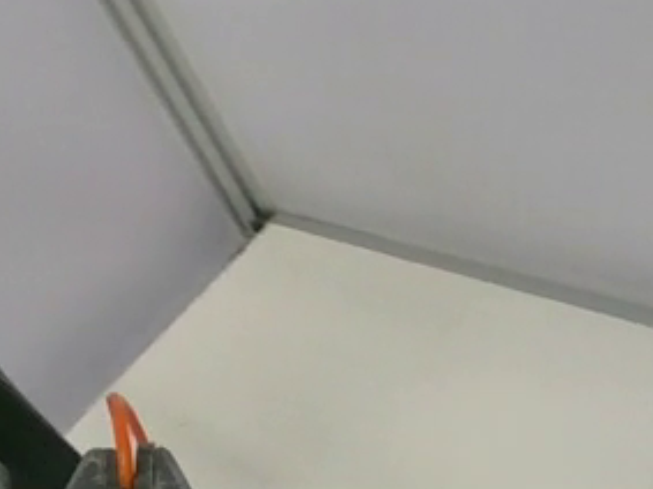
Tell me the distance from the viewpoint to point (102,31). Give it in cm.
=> 83.1cm
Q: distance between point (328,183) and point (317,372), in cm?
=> 17.6cm
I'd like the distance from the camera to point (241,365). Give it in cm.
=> 79.7cm
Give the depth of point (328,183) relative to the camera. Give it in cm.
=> 85.4cm
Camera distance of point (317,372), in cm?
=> 75.7cm
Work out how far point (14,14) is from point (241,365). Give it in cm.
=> 33.0cm
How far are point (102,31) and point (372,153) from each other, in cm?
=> 24.9cm
